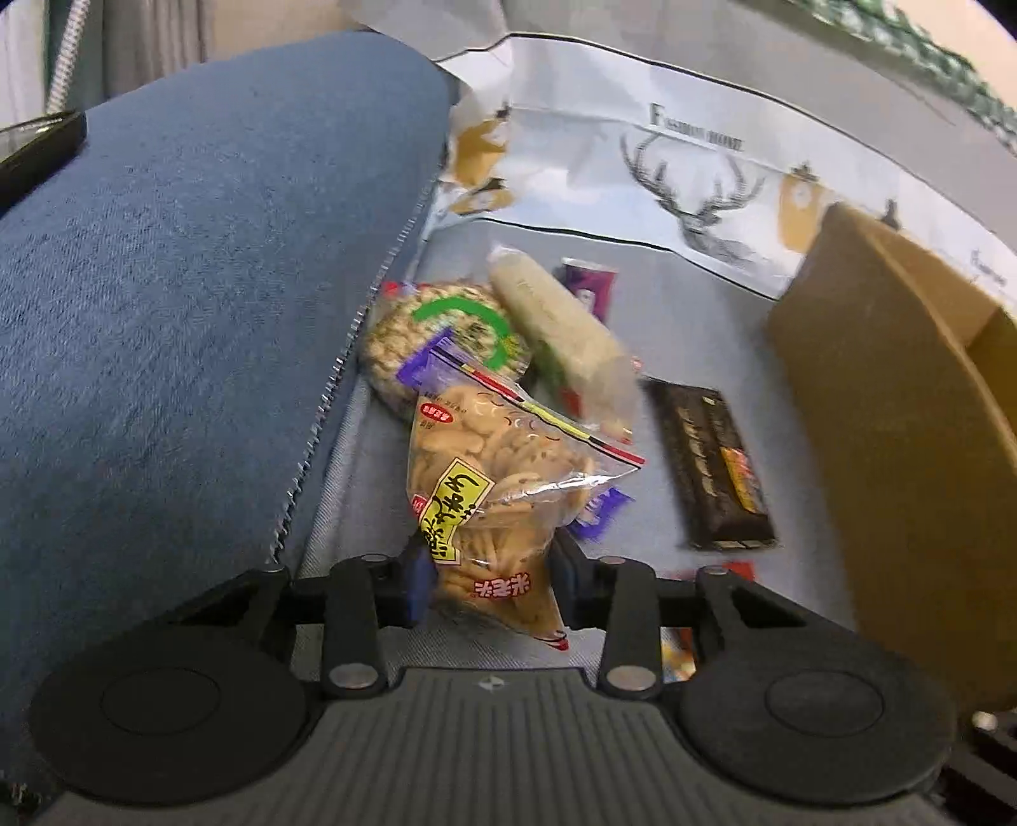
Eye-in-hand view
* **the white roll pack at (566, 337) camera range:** 22.0 cm
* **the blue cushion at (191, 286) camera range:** 9.8 cm
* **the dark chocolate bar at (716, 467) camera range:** 22.8 cm
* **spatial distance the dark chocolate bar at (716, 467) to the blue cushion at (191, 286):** 23.9 cm
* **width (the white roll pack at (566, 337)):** 3.8 cm
